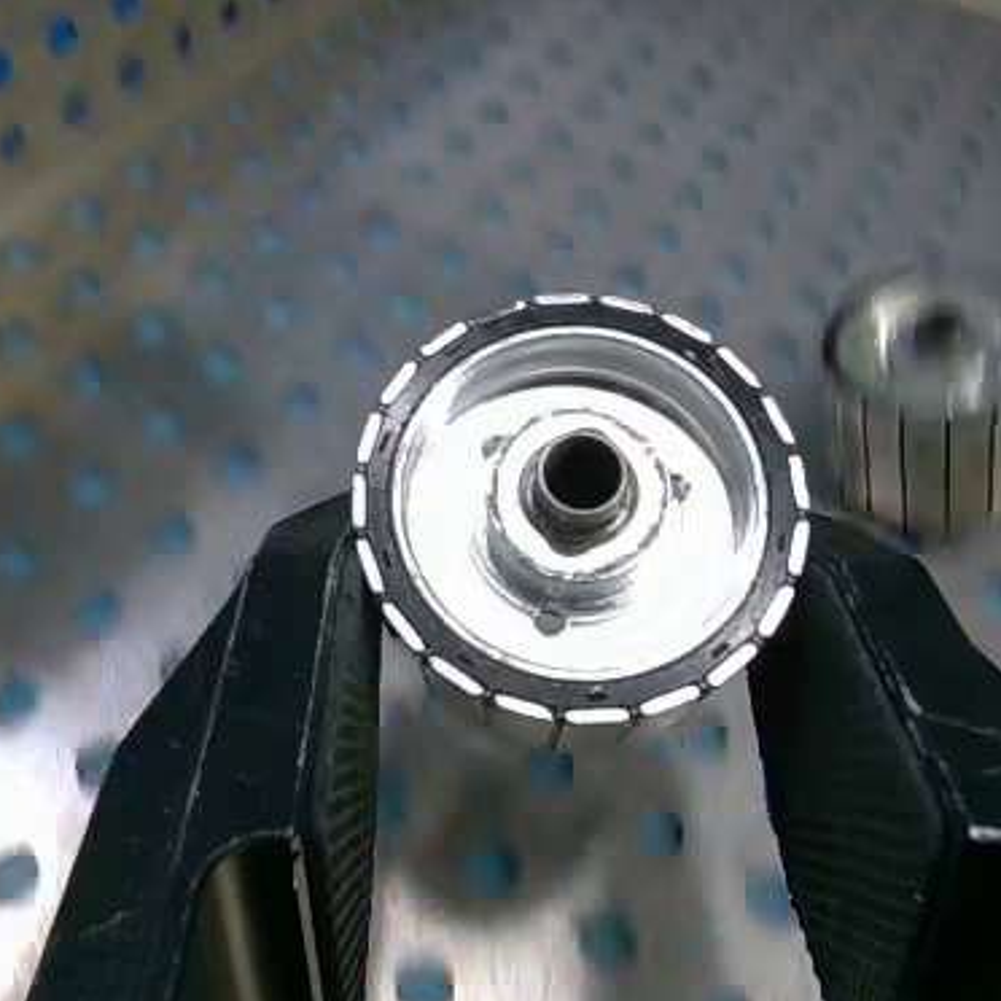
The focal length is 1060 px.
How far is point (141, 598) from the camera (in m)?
0.142
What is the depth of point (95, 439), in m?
0.158
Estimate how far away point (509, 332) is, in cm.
9.4
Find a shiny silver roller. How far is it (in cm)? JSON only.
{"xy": [585, 491], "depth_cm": 9.0}
